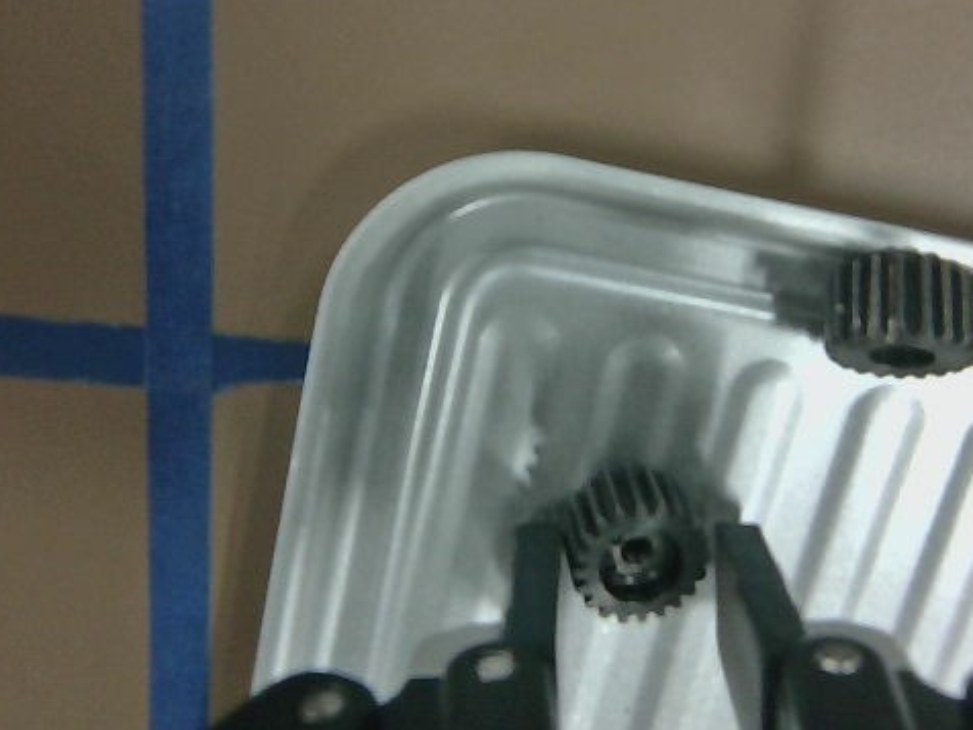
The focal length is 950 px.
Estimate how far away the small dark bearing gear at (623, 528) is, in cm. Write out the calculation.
Physical size ≈ 2.2 cm
Edge pixels: (596, 477), (665, 607)
Size in pixels = sqrt((665 - 596)^2 + (607 - 477)^2) = 147 px
Distance from the camera = focal length * physical size / size in pixels = 950 * 2.2 / 147 = 14.2 cm
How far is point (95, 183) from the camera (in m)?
0.140
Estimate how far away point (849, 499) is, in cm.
15.7
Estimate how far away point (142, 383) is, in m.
0.148
